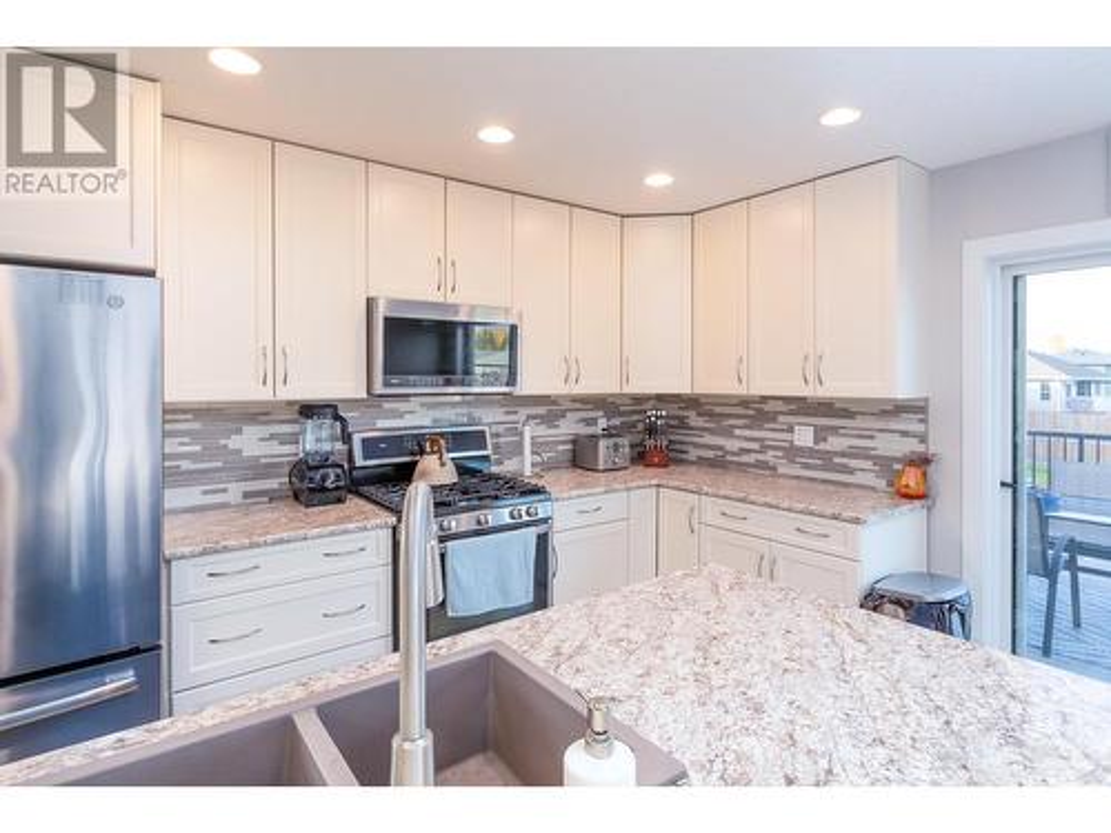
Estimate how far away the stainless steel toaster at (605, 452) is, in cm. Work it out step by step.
Edges: (573, 453), (630, 453)
Real size ~ 33.1 cm
Size in pixels = 630 - 573 = 57 px
Focal length ~ 600 px
Distance = focal length * real size / size in pixels = 600 * 33.1 / 57 = 348.4 cm
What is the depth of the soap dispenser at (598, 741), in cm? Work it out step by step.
Edges: (599, 696), (599, 786)
Real size ~ 10.0 cm
Size in pixels = 786 - 696 = 90 px
Distance = focal length * real size / size in pixels = 600 * 10.0 / 90 = 66.7 cm
